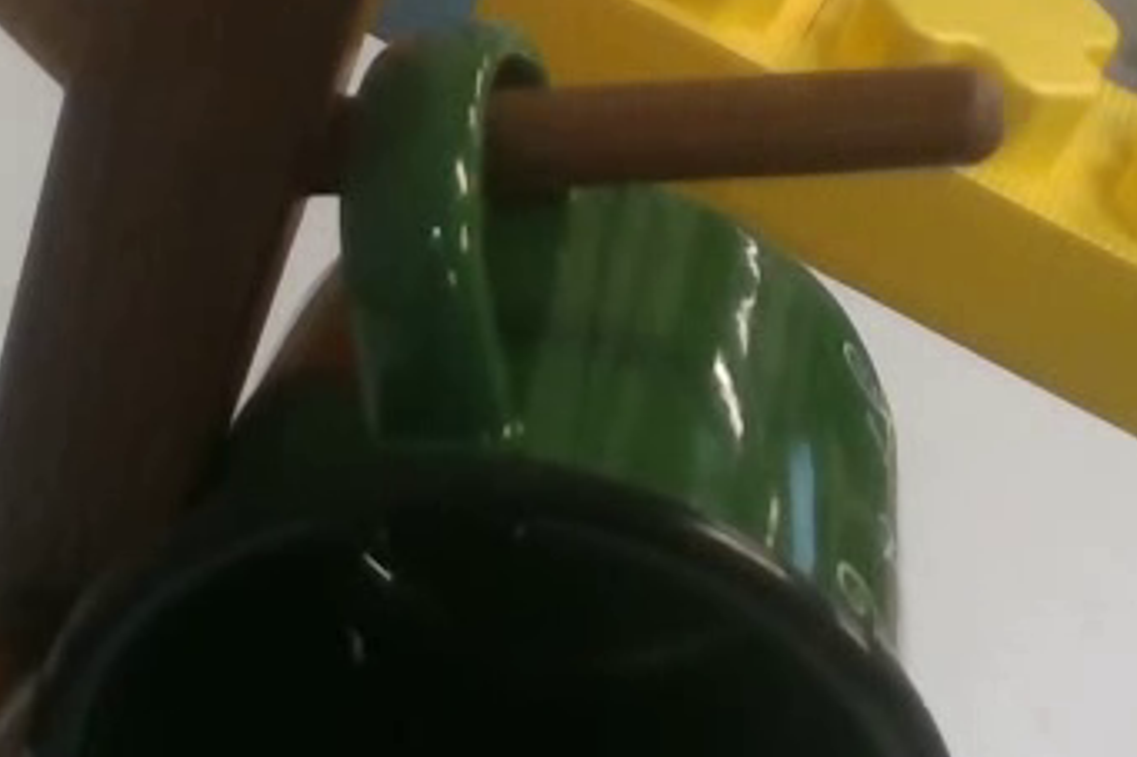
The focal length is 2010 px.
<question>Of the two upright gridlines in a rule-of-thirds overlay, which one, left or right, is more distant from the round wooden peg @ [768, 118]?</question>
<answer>Left.</answer>
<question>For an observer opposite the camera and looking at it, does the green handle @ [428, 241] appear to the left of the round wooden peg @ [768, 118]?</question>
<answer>No.</answer>
